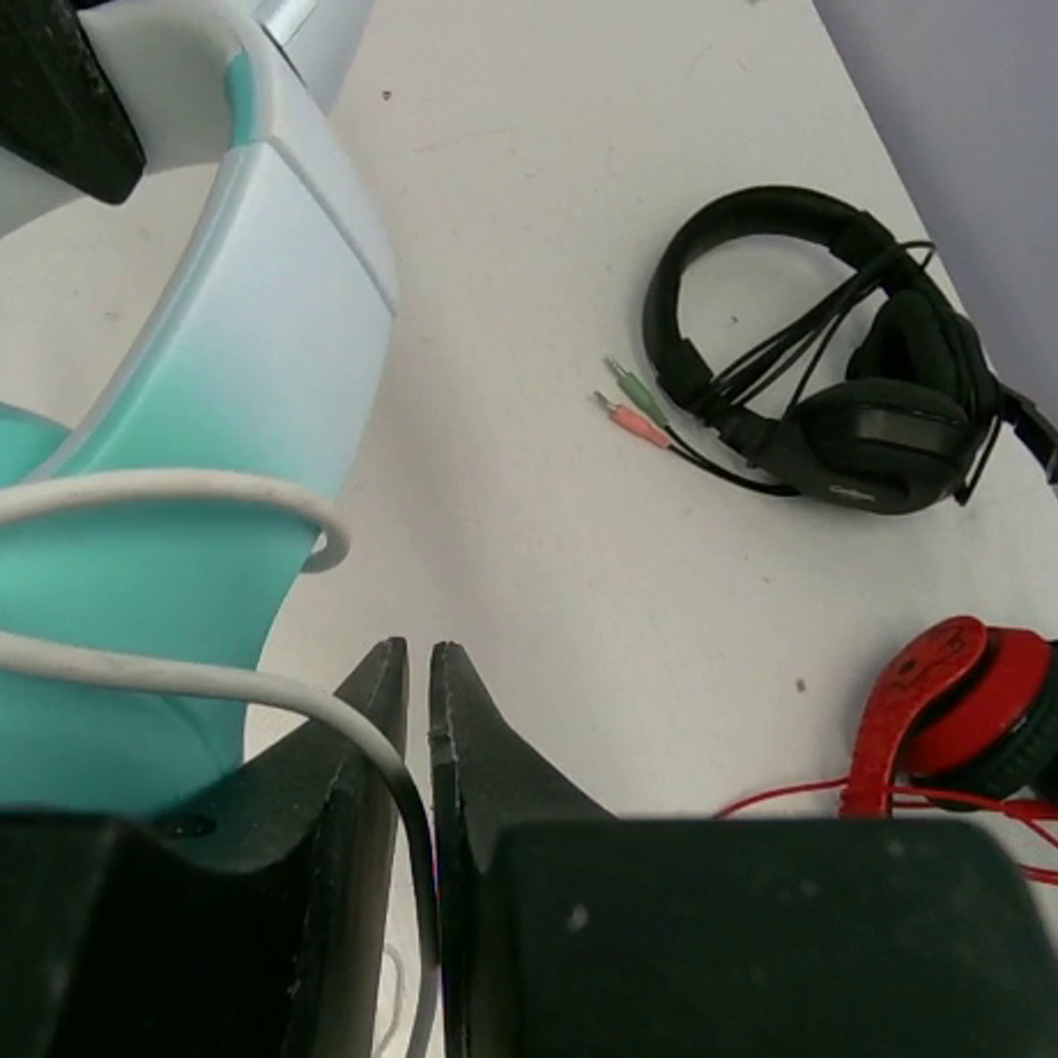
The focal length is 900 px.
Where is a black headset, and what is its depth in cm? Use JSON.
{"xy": [893, 438], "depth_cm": 42.0}
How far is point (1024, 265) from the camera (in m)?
0.526
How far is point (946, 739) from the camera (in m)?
0.388
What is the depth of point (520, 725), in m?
0.105
